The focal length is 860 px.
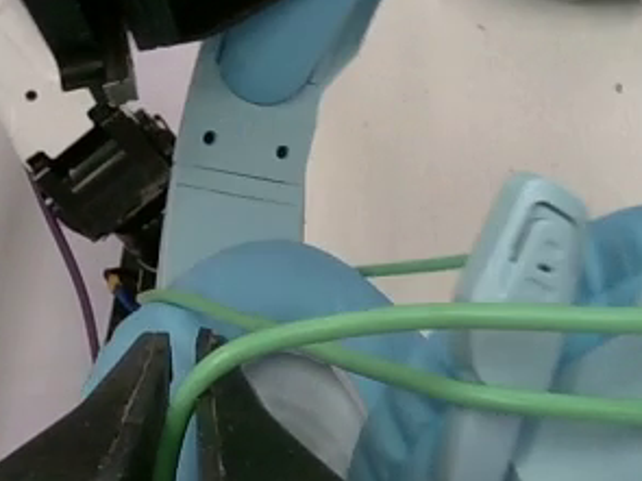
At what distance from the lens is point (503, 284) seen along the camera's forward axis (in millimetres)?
134

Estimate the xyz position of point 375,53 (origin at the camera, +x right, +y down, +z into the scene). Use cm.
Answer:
(3.9, -14.0, 64.9)

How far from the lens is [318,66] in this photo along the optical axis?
237mm

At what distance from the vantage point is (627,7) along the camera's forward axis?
56.5 centimetres

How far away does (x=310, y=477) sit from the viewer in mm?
84

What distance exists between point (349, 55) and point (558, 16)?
387 mm

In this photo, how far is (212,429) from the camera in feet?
0.320

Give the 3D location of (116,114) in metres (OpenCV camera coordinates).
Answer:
(-0.120, -0.074, 0.489)

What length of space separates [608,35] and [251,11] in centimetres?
41.1

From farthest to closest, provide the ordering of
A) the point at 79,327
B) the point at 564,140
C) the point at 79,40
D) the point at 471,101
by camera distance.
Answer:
the point at 79,327 → the point at 471,101 → the point at 564,140 → the point at 79,40

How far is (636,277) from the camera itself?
14.4cm

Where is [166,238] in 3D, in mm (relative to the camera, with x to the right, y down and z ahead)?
(-43, -1, 235)

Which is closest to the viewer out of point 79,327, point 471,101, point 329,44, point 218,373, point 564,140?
point 218,373

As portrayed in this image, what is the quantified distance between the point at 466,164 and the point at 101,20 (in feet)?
1.295

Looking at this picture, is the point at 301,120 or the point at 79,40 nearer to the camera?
the point at 79,40

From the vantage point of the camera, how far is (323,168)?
1.985 feet

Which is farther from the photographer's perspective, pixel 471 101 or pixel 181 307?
pixel 471 101

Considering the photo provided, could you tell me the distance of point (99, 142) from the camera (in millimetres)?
492

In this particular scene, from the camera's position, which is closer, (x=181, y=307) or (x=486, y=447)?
(x=486, y=447)

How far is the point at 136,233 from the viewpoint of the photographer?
1.857 ft

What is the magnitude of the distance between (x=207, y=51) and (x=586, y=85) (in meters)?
0.374

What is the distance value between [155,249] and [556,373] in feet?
1.548

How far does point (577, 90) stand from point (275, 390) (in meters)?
0.431
